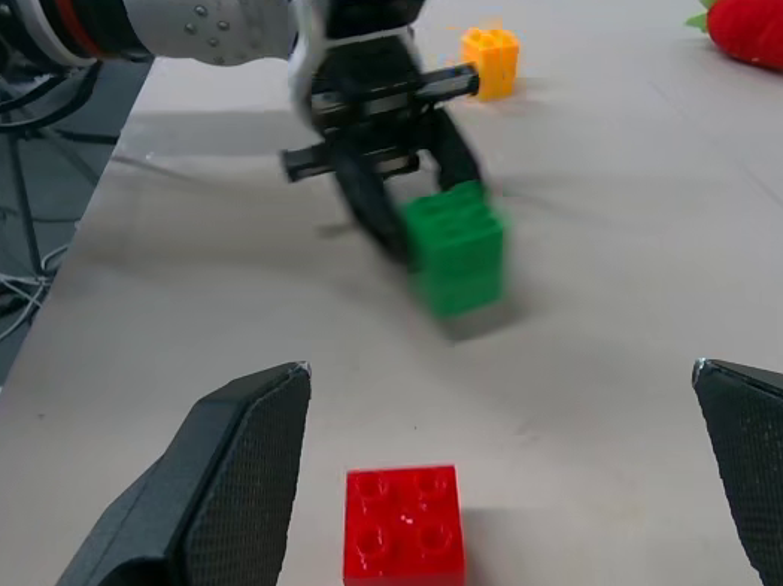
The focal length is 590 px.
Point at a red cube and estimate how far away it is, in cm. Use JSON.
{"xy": [406, 544], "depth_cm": 14.7}
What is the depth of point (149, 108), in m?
0.413
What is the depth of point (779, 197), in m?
0.332
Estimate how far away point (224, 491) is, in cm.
6.6
